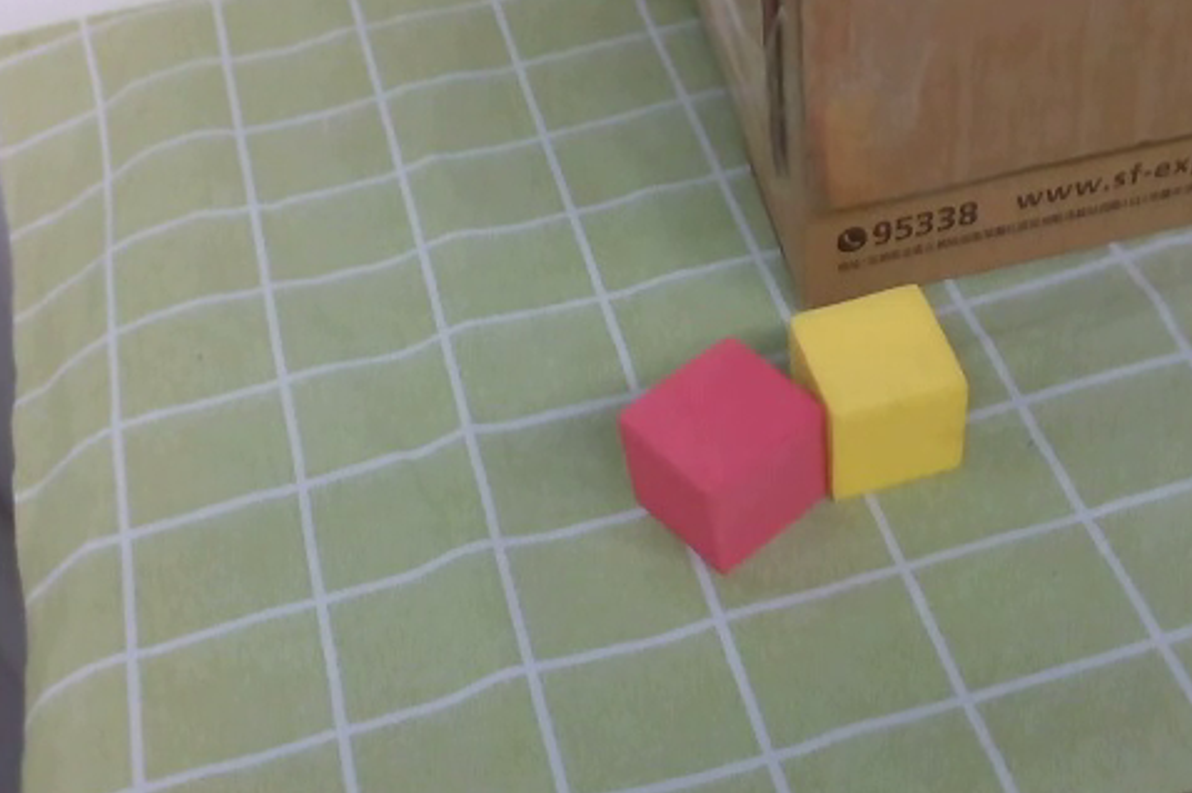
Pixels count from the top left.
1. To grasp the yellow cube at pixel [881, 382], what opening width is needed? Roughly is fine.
4 cm
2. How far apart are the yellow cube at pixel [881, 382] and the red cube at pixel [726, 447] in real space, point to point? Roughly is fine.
4 cm
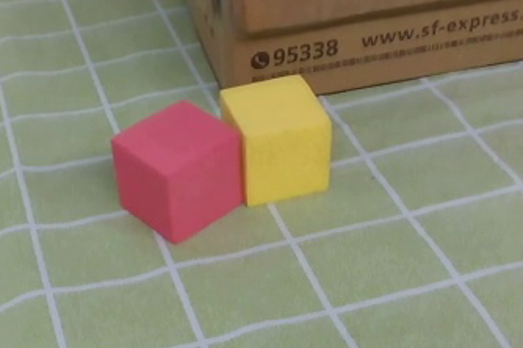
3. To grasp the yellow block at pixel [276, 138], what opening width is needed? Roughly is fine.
4 cm
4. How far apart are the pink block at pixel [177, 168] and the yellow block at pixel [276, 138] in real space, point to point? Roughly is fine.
5 cm
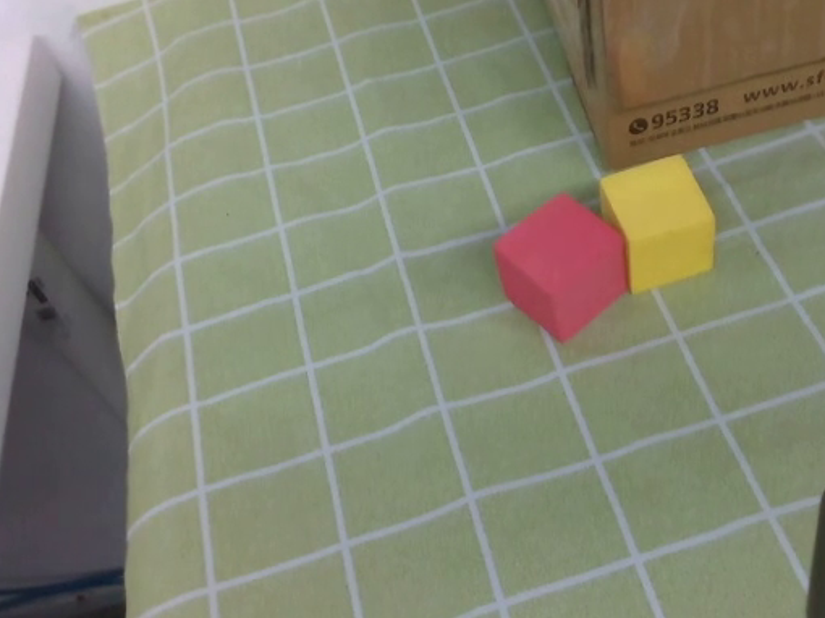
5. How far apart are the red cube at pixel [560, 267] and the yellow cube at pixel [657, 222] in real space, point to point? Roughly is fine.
4 cm
